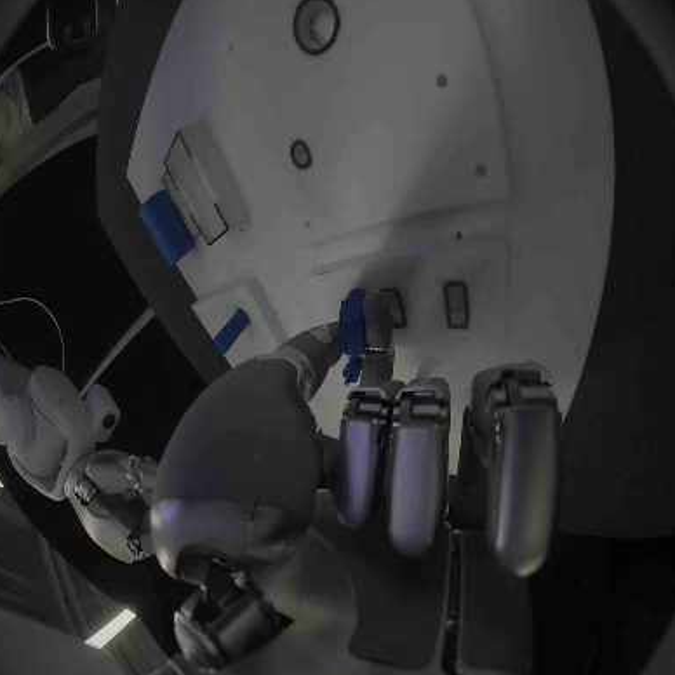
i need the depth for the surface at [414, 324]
Roughly 138 millimeters.
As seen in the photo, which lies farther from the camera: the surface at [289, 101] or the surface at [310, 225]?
The surface at [310, 225].
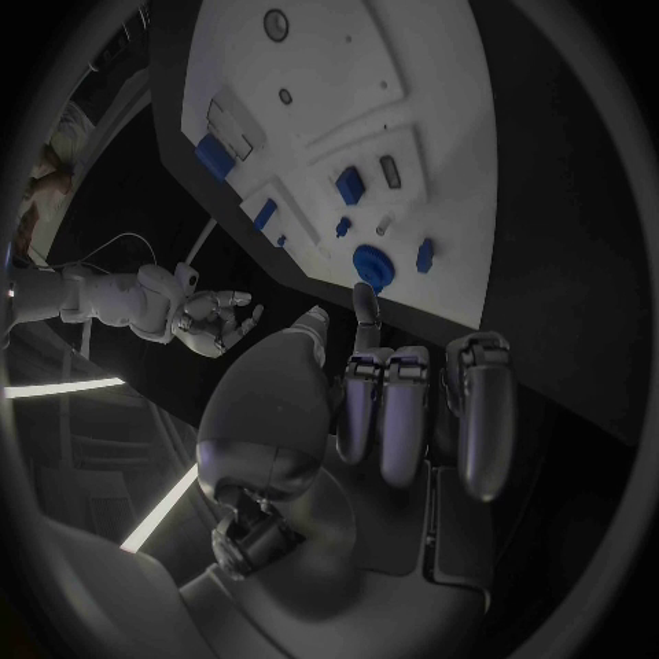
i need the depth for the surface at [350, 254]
Roughly 279 millimeters.
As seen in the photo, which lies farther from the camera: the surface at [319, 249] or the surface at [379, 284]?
The surface at [319, 249].
